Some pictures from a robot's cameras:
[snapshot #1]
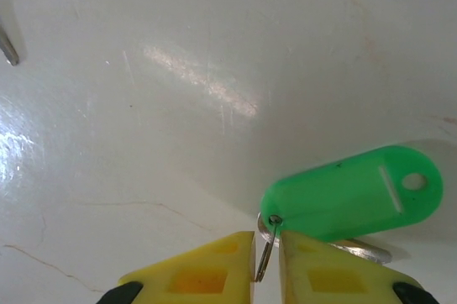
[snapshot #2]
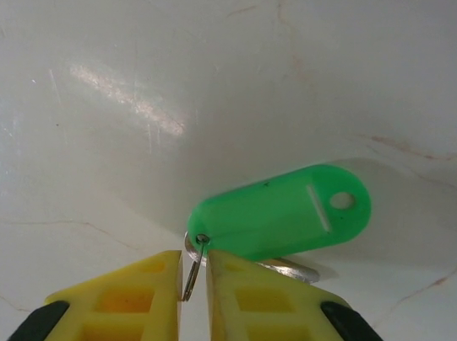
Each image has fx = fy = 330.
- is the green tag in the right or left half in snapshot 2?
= right
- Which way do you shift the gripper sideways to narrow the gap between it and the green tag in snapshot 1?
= right
